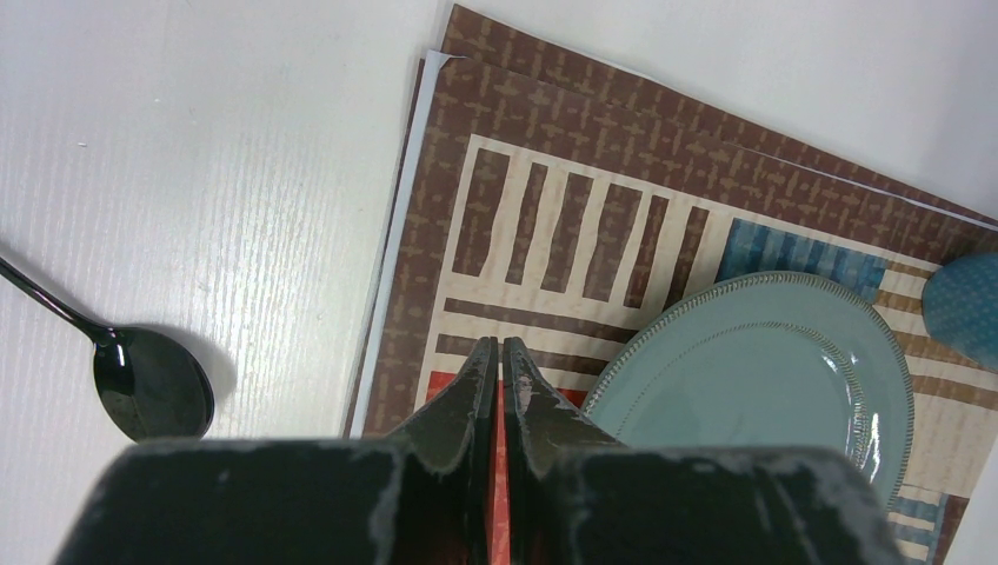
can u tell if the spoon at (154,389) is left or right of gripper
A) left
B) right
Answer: A
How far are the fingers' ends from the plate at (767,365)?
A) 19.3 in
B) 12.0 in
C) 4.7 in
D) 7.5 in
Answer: D
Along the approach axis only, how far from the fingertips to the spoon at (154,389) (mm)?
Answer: 13 mm
